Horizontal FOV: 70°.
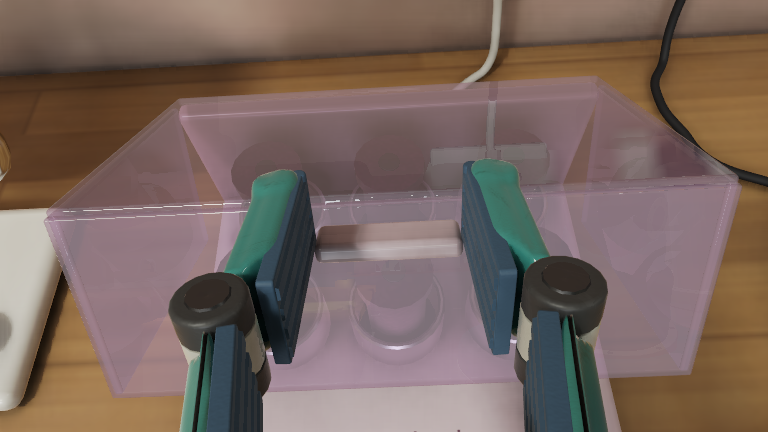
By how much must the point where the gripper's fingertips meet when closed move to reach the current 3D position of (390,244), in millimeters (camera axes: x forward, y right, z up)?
(9, 1, -3)

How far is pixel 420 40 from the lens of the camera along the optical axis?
422 mm

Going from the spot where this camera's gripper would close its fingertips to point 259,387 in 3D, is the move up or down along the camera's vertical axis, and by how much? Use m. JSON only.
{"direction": "down", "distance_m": 0.030}

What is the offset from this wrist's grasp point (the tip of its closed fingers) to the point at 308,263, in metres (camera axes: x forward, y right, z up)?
(0.004, -0.020, -0.007)

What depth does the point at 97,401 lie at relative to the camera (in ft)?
0.986

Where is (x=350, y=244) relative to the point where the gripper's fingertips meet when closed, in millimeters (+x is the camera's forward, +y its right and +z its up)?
(10, -10, -3)

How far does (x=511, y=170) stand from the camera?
0.134 metres

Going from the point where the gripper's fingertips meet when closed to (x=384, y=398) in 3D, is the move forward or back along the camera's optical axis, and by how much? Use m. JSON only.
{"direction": "forward", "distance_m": 0.119}

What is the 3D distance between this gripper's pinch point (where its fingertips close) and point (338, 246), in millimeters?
17

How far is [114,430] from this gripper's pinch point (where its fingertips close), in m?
0.239

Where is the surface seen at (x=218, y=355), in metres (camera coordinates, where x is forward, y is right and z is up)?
(0.091, -0.028, -0.023)

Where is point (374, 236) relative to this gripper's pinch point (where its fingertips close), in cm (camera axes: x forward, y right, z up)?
(1.2, -0.3, -0.1)

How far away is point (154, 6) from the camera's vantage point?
1.277 feet

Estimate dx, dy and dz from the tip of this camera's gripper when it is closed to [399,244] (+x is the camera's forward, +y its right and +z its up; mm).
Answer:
(9, 3, -3)

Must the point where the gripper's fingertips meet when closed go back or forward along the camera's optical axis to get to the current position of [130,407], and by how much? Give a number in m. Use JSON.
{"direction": "forward", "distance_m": 0.162}

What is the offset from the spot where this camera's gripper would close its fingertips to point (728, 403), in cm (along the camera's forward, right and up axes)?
(14.8, 17.8, -9.2)

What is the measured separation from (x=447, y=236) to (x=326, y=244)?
32 millimetres

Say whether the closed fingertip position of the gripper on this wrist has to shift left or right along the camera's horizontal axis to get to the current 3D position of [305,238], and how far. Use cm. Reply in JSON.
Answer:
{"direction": "left", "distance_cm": 2.1}
